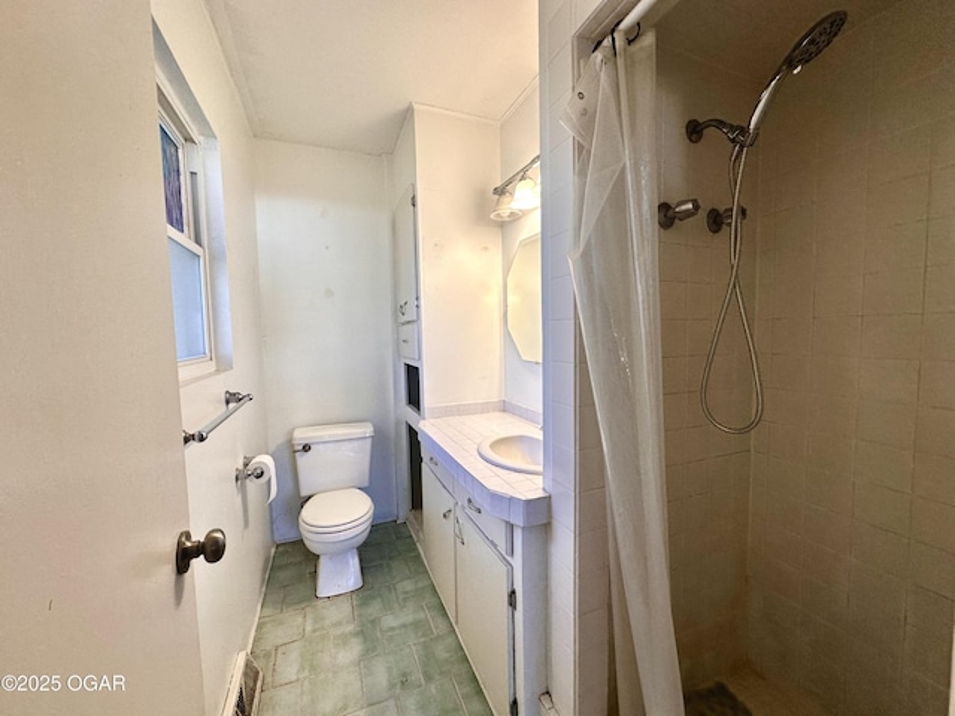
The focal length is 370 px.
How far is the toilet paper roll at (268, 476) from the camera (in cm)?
165.0
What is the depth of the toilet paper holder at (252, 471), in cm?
158.8
